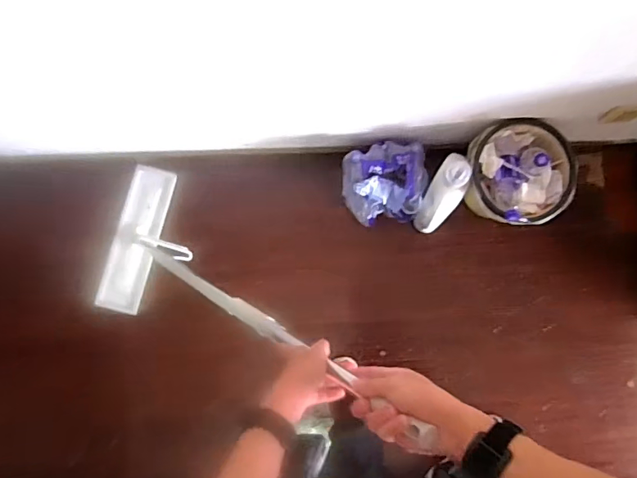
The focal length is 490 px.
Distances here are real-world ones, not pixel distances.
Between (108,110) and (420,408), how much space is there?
150.2 cm

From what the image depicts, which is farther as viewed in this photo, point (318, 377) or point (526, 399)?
point (526, 399)

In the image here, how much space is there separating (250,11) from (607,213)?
1.187 m

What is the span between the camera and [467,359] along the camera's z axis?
1400 mm

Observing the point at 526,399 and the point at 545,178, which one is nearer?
the point at 545,178

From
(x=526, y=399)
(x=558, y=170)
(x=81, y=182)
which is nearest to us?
(x=558, y=170)

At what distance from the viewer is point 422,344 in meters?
1.470

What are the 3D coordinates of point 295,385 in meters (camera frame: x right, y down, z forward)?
(-0.023, 0.168, 0.556)

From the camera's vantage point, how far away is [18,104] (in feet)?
5.932

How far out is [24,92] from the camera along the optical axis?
5.517ft

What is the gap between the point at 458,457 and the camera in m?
0.433

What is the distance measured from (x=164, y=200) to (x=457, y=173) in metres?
0.799

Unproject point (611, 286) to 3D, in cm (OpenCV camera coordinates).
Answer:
(90.6, 15.0, 142.3)

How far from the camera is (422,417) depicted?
46.6 centimetres

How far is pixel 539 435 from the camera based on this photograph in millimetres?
1270

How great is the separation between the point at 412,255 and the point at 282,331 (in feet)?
2.842

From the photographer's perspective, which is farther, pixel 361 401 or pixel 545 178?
pixel 545 178

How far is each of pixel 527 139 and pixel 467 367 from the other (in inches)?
26.23

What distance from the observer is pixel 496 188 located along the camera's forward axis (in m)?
1.137

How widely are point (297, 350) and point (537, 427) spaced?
997mm

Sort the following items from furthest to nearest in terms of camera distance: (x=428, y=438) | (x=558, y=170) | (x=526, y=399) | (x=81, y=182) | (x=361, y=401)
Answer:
(x=81, y=182), (x=526, y=399), (x=558, y=170), (x=361, y=401), (x=428, y=438)

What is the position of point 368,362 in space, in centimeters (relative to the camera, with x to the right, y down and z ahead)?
(14.1, 34.2, 132.7)

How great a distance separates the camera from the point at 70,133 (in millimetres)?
1718
